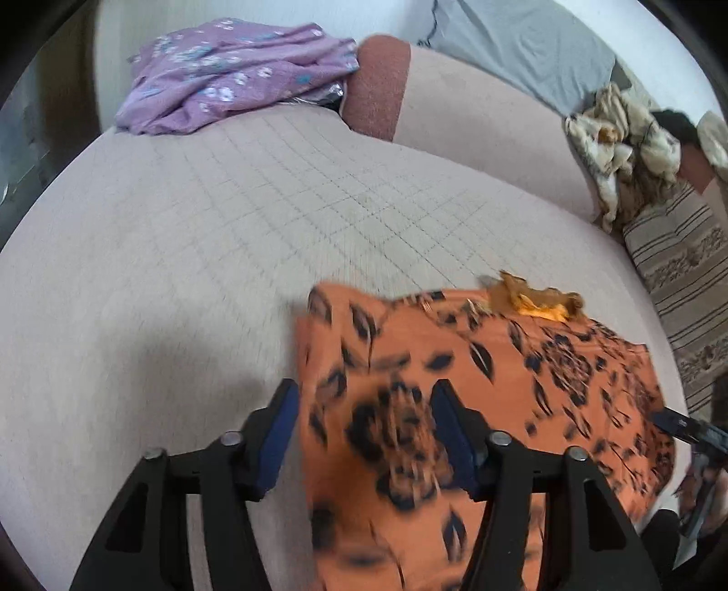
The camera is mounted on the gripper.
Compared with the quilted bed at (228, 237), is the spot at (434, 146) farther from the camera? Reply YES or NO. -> YES
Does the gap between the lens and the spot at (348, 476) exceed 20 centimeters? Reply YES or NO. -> NO
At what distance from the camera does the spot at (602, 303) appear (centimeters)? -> approximately 32.5 centimeters
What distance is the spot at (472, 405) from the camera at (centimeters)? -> approximately 15.7 centimeters
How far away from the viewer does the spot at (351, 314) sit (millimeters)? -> approximately 166 millimeters
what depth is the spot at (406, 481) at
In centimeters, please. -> approximately 12.3 centimeters
